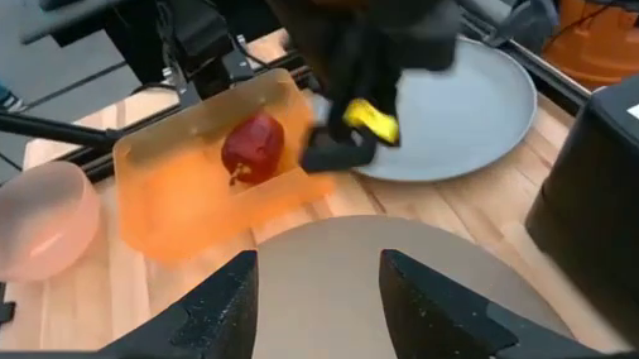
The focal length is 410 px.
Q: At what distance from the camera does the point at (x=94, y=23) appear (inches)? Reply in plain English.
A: The point at (x=94, y=23) lies at roughly 35.3 in from the camera.
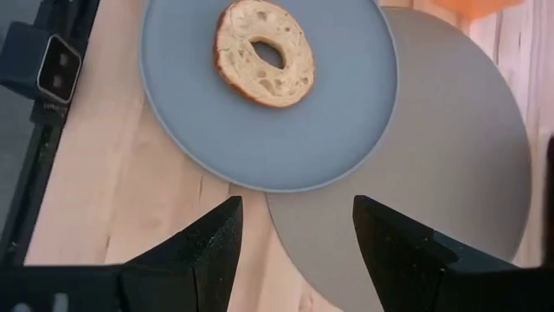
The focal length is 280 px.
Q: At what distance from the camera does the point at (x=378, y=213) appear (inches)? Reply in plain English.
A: The point at (x=378, y=213) lies at roughly 3.4 in from the camera.
